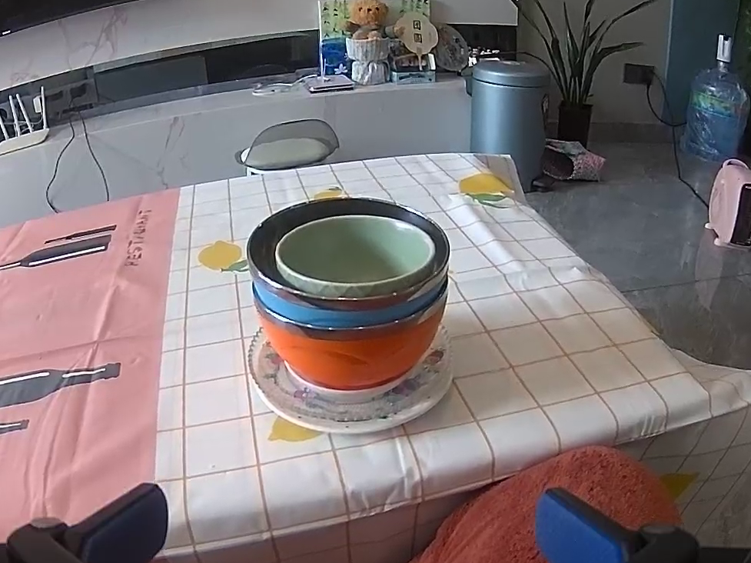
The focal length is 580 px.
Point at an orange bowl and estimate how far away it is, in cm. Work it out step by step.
Position in the image: (330, 358)
Opposite edges: (273, 348), (434, 337)
Apparent size = sqrt((434 - 273)^2 + (348 - 337)^2) = 161 px
True size: about 10.2 cm
Depth = focal length * true size / apparent size = 580 * 10.2 / 161 = 36.7 cm
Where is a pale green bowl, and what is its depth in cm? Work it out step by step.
Position in the image: (352, 253)
Opposite edges: (275, 258), (433, 254)
Apparent size = sqrt((433 - 275)^2 + (258 - 254)^2) = 158 px
True size: about 9.9 cm
Depth = focal length * true size / apparent size = 580 * 9.9 / 158 = 36.3 cm
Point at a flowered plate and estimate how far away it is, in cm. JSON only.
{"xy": [309, 406], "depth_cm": 37.4}
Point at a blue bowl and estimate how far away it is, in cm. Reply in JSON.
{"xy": [292, 312], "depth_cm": 33.3}
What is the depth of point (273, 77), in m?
1.81
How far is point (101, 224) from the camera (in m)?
0.65
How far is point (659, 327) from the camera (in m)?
1.10
